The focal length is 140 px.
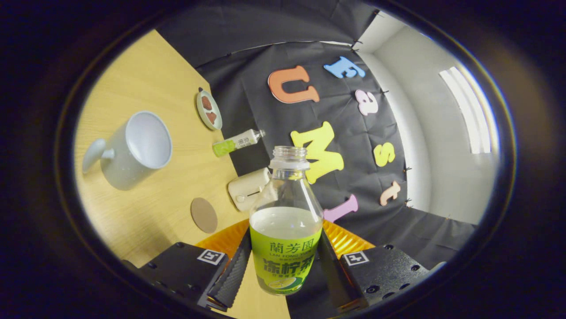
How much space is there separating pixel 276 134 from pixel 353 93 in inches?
27.41

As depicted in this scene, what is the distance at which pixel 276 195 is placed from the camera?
111 millimetres

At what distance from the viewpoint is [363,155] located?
2.976ft

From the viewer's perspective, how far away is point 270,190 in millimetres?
115

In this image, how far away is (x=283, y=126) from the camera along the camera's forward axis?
2.581 feet

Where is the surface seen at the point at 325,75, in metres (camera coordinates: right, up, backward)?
(0.271, 0.710, -0.802)

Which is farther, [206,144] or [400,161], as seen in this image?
[400,161]

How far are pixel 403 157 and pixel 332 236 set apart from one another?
1.415m

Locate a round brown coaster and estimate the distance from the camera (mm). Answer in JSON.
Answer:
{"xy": [204, 215], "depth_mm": 300}

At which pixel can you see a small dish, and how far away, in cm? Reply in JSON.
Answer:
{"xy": [208, 109], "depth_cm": 53.3}

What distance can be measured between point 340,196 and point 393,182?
57.9cm

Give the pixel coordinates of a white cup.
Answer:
(132, 148)

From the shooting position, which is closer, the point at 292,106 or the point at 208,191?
the point at 208,191

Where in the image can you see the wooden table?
(146,79)

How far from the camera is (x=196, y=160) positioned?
386mm

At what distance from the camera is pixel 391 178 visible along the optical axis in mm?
984

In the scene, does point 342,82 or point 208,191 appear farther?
point 342,82

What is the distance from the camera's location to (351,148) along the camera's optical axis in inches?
35.14

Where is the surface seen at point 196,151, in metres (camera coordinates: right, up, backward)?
(-0.297, 0.042, -0.399)

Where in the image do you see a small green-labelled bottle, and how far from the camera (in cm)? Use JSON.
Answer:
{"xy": [236, 142], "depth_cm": 51.3}

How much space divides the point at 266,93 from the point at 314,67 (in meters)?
0.439

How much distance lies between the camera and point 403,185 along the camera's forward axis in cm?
101.5
